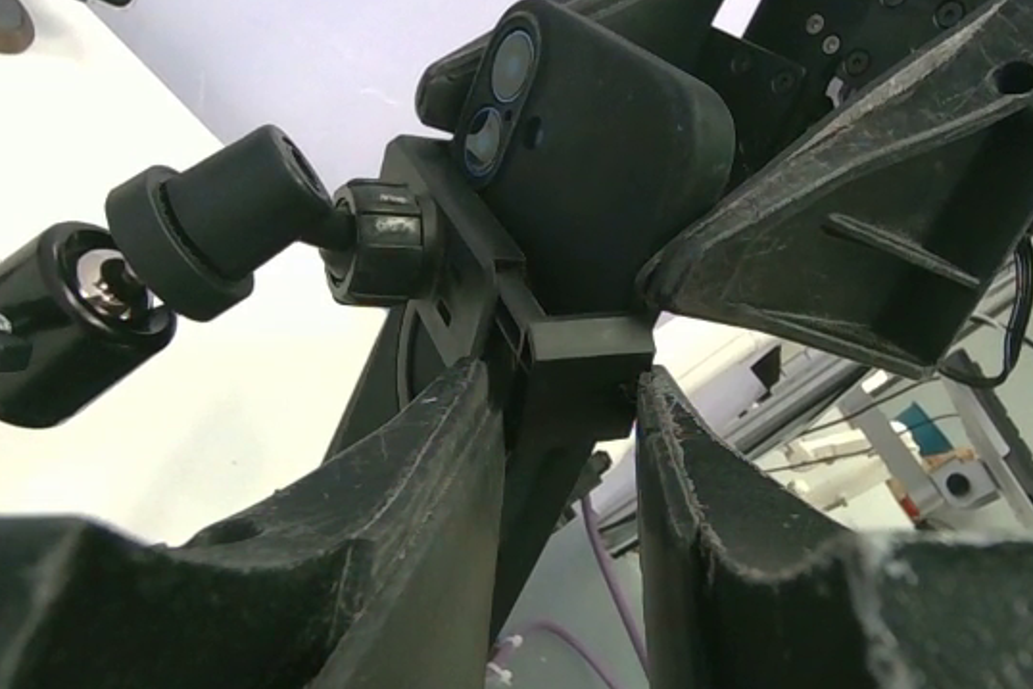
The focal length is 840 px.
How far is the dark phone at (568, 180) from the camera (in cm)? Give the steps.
Actual size ~ 4.6 cm
Endpoints: (526, 255), (643, 50)
Size in pixels = sqrt((643 - 526)**2 + (255 - 50)**2) = 236 px
Distance from the camera = focal length * actual size / size in pixels = 840 * 4.6 / 236 = 16.4 cm
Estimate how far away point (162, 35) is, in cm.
70.5
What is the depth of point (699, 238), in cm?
13.9
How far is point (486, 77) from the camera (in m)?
0.181
